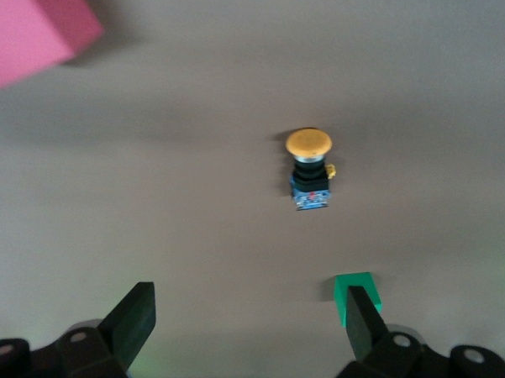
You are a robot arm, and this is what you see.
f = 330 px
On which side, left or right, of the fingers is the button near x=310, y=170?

right

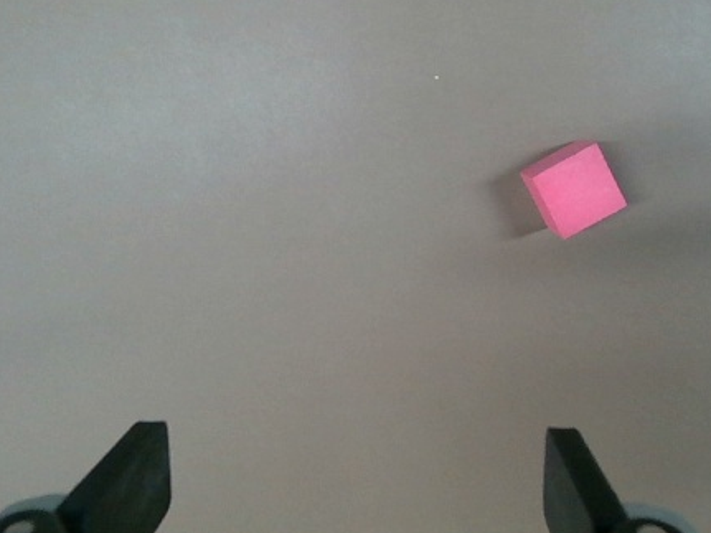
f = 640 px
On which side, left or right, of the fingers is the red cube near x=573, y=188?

right

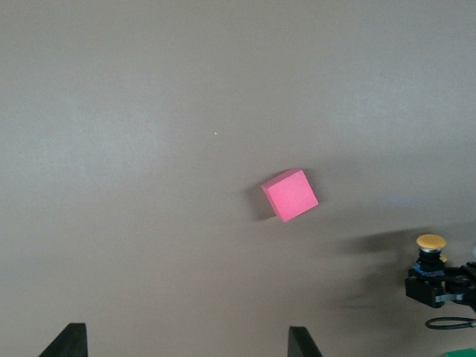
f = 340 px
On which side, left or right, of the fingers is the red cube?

right

